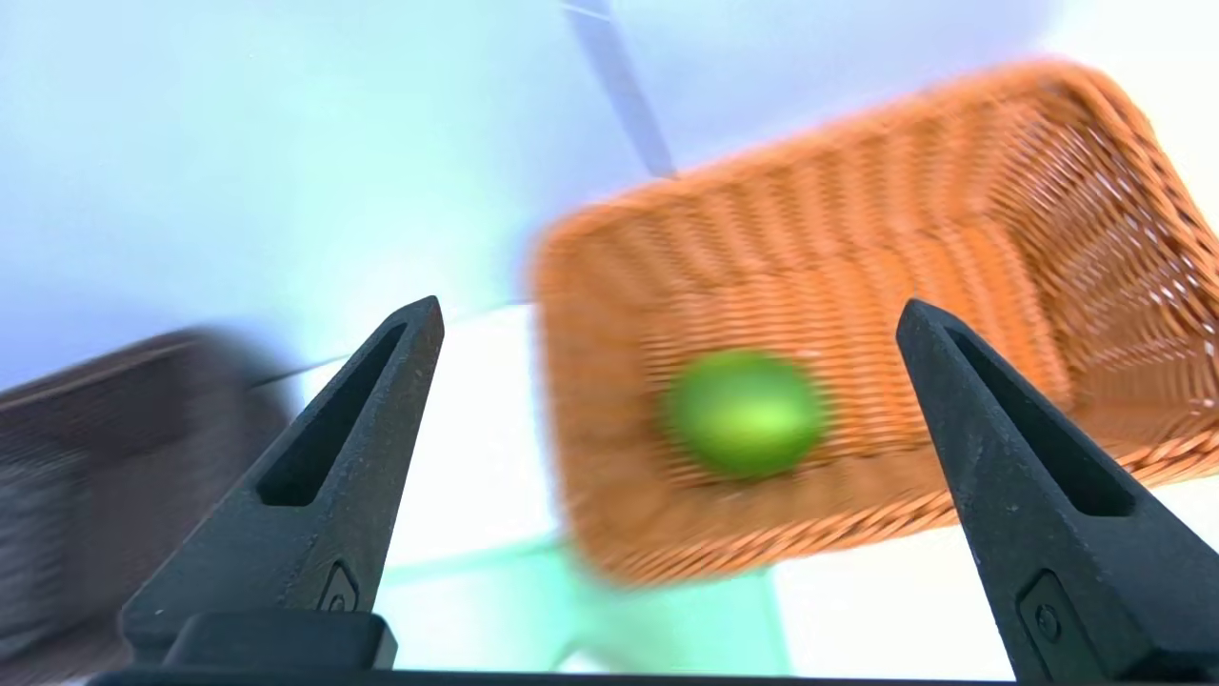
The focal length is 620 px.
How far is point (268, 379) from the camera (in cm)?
50.6
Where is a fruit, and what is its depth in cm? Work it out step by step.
Location: (743, 412)
Endpoints: (661, 414), (829, 414)
Apparent size = 829 − 661 = 168 px
Real size ≈ 8.5 cm
Distance = focal length × real size ÷ apparent size = 620 × 8.5 ÷ 168 = 31.4 cm
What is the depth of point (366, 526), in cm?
8.4
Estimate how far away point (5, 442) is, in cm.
47.9
